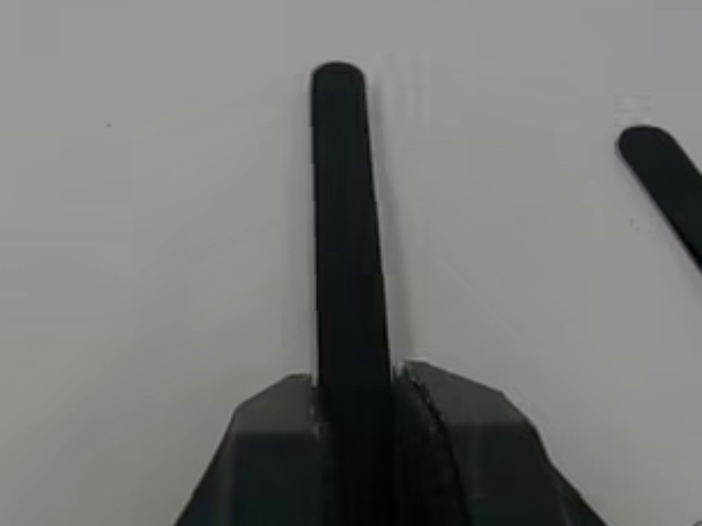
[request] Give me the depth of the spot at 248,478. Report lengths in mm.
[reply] ~68 mm
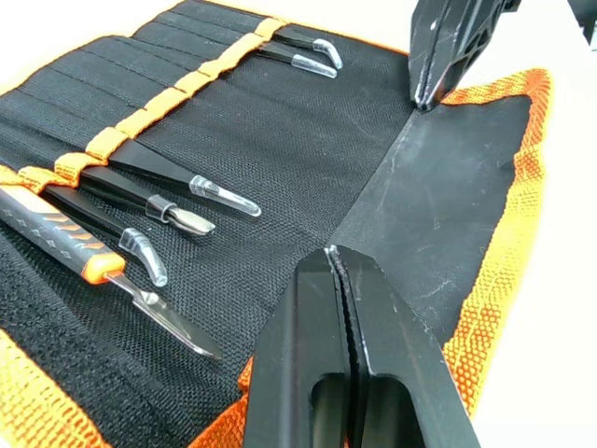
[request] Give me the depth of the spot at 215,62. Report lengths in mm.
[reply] ~173 mm
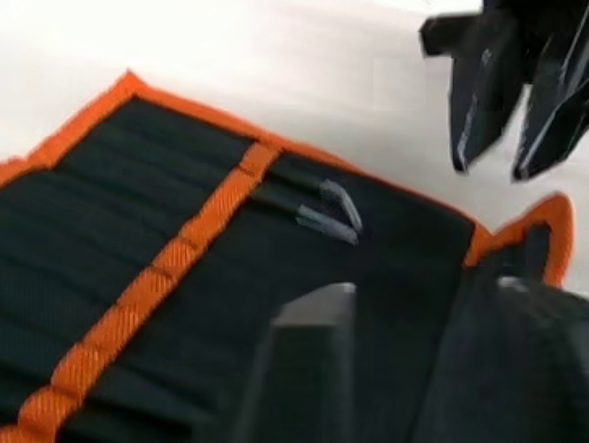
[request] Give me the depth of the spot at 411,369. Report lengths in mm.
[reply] ~194 mm
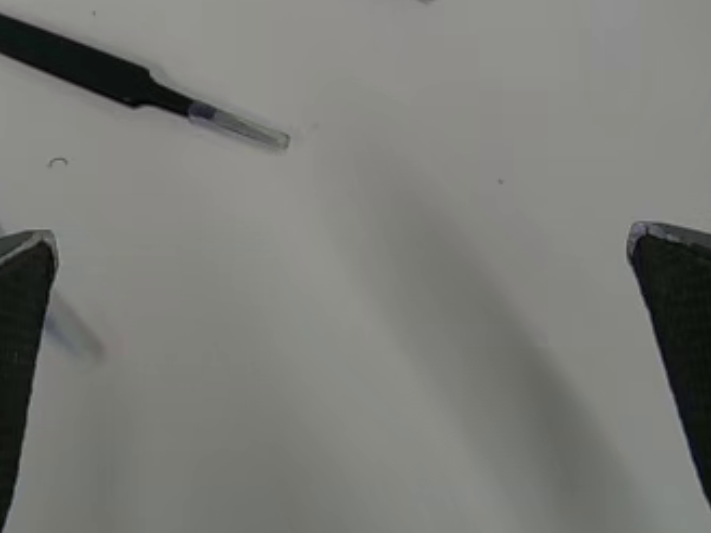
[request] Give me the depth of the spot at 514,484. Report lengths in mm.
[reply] ~142 mm
